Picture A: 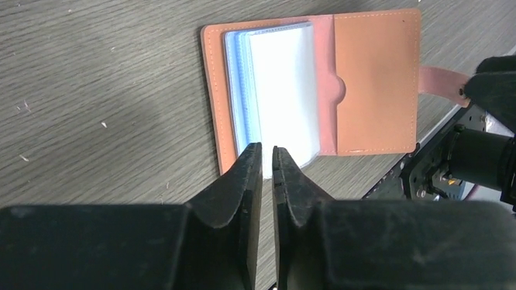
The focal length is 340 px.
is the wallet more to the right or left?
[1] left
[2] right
[2]
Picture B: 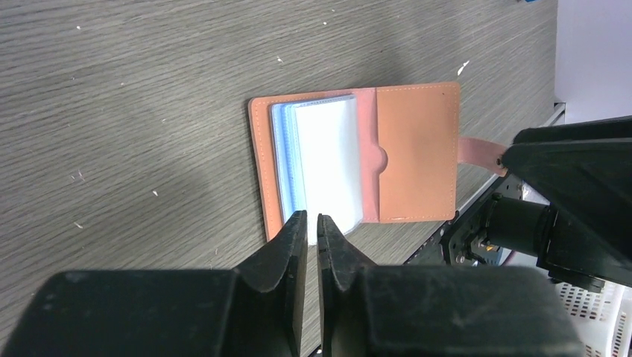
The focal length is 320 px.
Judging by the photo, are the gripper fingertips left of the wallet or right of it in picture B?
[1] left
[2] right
[1]
